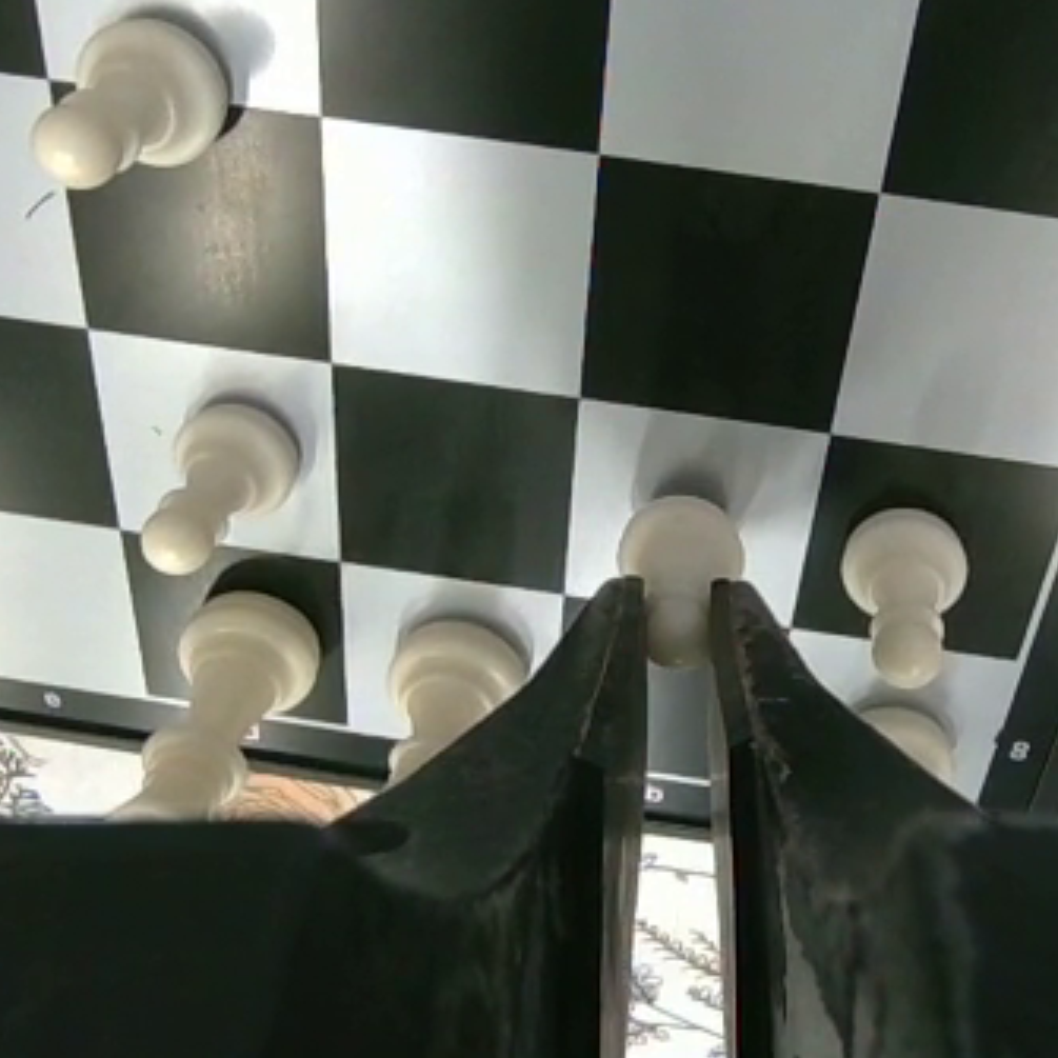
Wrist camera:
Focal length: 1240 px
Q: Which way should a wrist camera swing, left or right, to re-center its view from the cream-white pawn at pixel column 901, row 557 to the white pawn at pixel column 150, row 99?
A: left
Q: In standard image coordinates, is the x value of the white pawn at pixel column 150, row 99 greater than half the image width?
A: no
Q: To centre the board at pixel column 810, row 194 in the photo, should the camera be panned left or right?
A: right
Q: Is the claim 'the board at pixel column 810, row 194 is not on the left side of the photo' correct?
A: yes
